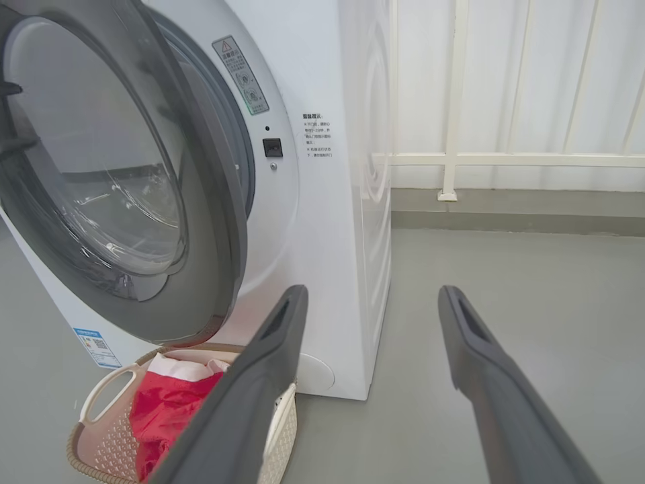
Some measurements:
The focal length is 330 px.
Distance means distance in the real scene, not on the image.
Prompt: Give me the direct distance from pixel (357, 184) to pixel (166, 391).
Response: about 0.457 metres

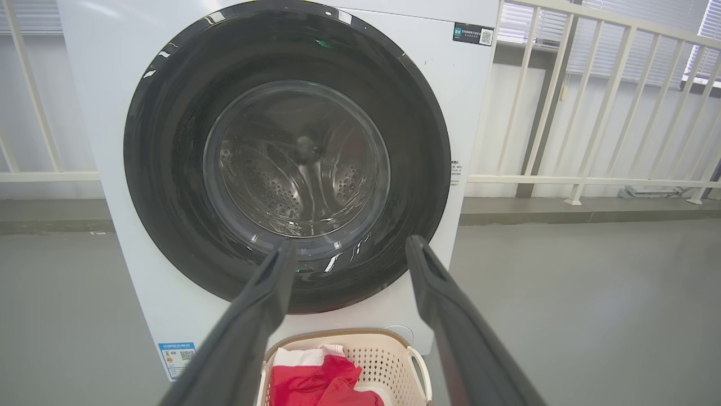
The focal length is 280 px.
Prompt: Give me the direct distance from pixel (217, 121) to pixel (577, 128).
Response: about 1.998 metres

